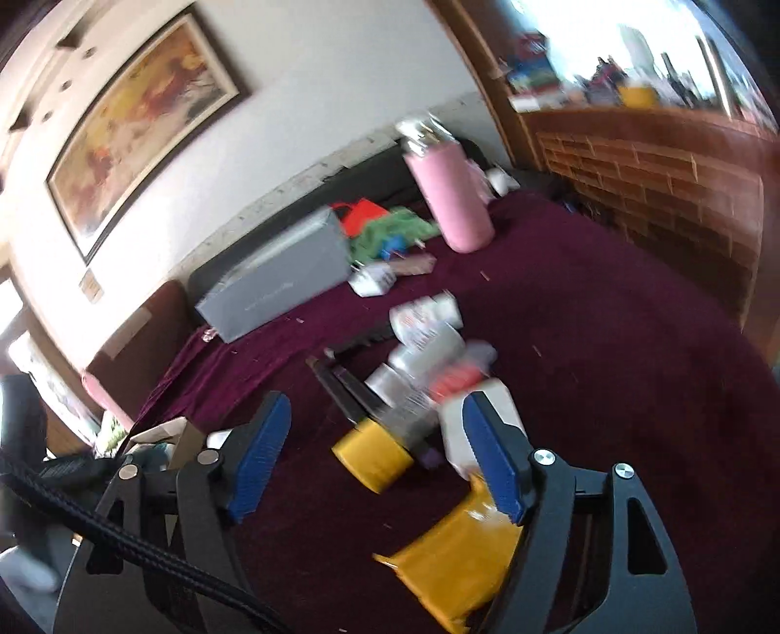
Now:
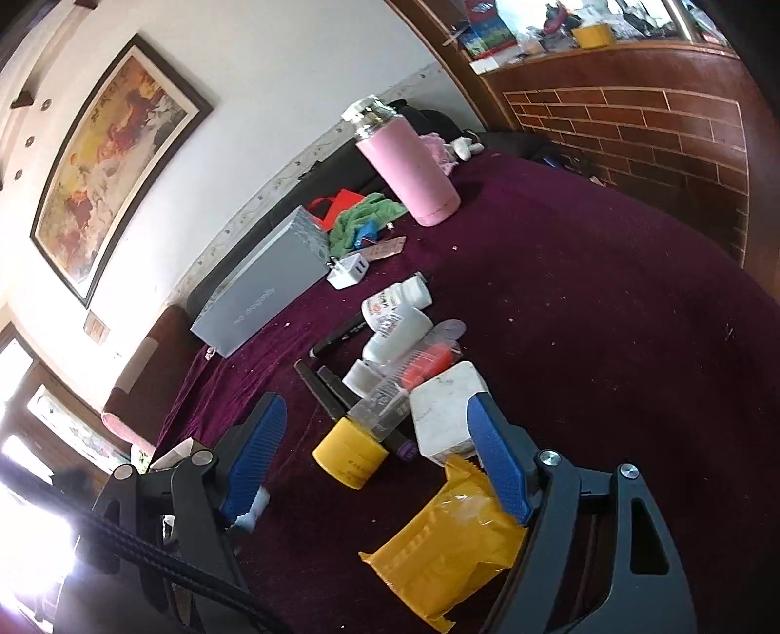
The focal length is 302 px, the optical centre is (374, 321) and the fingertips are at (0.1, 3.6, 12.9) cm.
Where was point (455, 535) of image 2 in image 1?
[482, 543]
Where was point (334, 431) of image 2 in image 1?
[360, 434]
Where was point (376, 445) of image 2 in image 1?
[403, 452]
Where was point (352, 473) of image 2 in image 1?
[376, 477]
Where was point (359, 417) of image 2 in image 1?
[388, 422]
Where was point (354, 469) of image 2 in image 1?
[378, 473]
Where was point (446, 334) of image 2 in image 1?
[477, 356]
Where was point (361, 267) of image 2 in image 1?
[389, 279]
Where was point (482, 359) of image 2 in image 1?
[513, 383]
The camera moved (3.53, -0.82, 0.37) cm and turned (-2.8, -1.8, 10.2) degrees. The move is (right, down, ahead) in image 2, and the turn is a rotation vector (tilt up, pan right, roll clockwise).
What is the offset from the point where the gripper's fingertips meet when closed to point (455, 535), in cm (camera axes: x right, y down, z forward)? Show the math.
Same point in image 1: (482, 543)
Lens distortion: too large to triangulate
Depth by eye: about 9.9 cm
Right of the camera: about 3.4 cm
Down from the camera: about 8.9 cm
Offset = (right, down, depth) - fingertips = (3.4, 8.9, 9.9) - (0.1, 3.6, 12.9) = (3.3, 5.3, -3.0) cm
Would the fingertips close on that exact spot? no
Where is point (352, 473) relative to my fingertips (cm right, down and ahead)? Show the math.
Same point in image 1: (376, 477)
Lens distortion: too large to triangulate
Depth by eye: about 16.0 cm
Right of the camera: about -1.3 cm
Down from the camera: about 8.9 cm
Offset = (right, down, depth) - fingertips = (-1.3, 8.9, 16.0) - (0.1, 3.6, 12.9) = (-1.4, 5.3, 3.1) cm
Would the fingertips close on that exact spot? no
